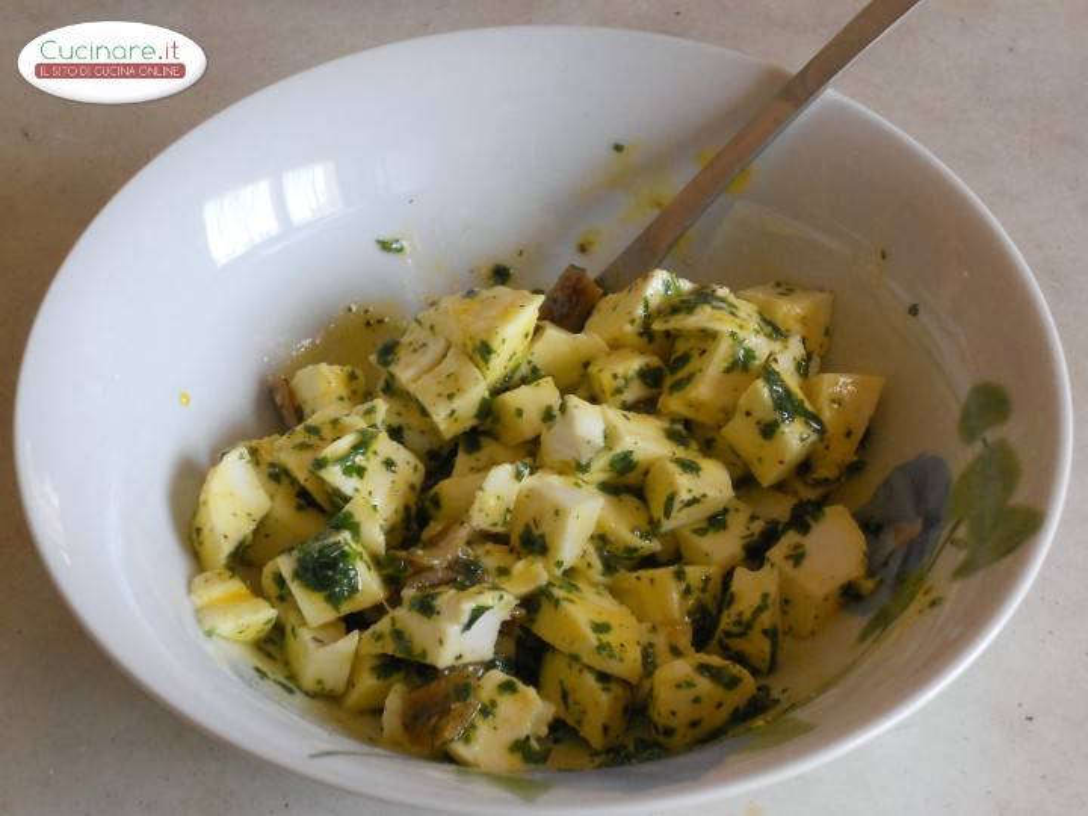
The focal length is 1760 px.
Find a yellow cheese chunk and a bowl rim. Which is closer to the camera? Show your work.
Yellow cheese chunk: pixel (818, 568), depth ≈ 39.5 cm
Bowl rim: pixel (692, 788), depth ≈ 33.6 cm
Compare the depths: 33.6 < 39.5
Closer: bowl rim
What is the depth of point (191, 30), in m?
0.562
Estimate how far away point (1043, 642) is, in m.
0.423
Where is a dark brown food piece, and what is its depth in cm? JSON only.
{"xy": [442, 707], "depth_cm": 36.8}
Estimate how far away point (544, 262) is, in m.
0.481
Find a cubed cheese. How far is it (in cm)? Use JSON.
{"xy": [442, 626], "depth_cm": 37.0}
